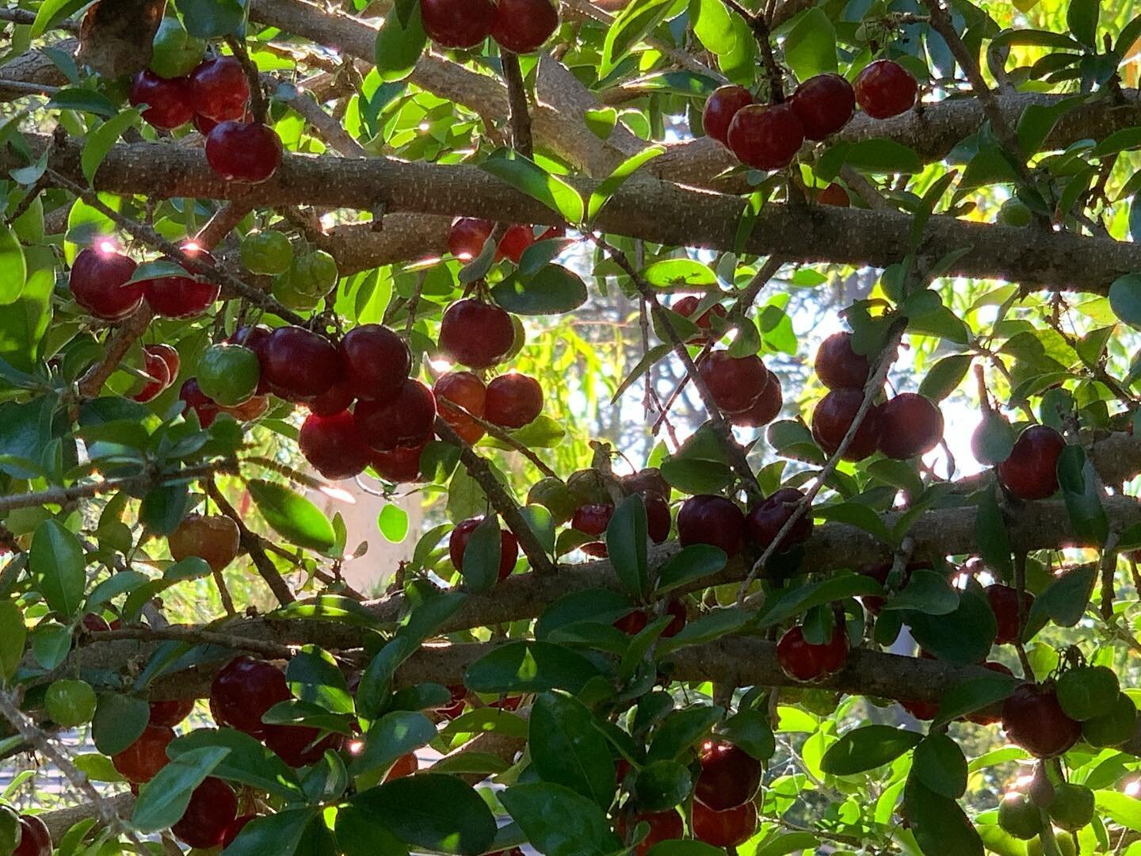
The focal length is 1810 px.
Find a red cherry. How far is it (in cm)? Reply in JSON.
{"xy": [765, 136], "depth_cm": 48.9}
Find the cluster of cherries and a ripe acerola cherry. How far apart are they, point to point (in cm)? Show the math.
Cluster of cherries: pixel (803, 112), depth ≈ 49.4 cm
Ripe acerola cherry: pixel (397, 418), depth ≈ 49.0 cm
Gap across the image ≈ 13.8 cm
Depth gap = 49.4 − 49.0 = 0.4 cm
Straight-line distance = √(gap across the image² + depth gap²) = √(13.8² + 0.4²) = 13.8 cm
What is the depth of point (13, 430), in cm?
47.3
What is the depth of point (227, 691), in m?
0.49
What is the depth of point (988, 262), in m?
0.53
